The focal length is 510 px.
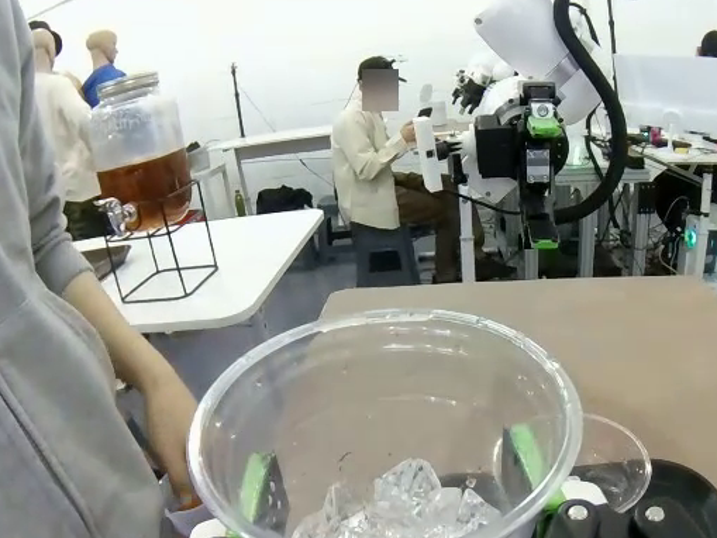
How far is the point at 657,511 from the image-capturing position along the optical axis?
3.59 inches

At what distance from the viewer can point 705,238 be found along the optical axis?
2147 mm

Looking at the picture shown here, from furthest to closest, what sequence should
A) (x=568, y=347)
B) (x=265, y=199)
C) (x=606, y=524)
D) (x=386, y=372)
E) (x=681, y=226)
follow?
(x=265, y=199) → (x=681, y=226) → (x=568, y=347) → (x=386, y=372) → (x=606, y=524)

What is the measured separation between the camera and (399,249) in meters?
2.606

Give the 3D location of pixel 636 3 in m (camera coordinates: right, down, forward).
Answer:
(2.086, -2.079, 3.144)

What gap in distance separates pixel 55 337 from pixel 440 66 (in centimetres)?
348.9

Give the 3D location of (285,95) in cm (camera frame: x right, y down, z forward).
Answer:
(-53.9, -127.4, 357.5)

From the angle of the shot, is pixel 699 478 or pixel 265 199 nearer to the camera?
pixel 699 478

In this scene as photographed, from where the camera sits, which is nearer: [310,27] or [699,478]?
[699,478]

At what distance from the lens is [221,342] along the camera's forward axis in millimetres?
2527

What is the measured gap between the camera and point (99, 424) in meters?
0.337

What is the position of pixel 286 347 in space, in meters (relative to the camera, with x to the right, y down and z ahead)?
(-0.022, 0.024, 0.153)

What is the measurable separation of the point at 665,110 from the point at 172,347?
274.3 cm

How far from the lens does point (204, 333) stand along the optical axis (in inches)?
104.74

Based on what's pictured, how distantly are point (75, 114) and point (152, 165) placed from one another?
143.1cm

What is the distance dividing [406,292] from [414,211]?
1.753 meters

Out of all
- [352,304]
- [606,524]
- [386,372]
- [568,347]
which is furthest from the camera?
[352,304]

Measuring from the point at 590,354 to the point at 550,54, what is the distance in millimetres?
347

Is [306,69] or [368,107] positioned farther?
[306,69]

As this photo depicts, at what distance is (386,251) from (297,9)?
2003mm

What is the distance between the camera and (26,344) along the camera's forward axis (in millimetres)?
281

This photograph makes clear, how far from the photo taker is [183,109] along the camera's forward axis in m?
3.709

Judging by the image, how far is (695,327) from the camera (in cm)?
55.2
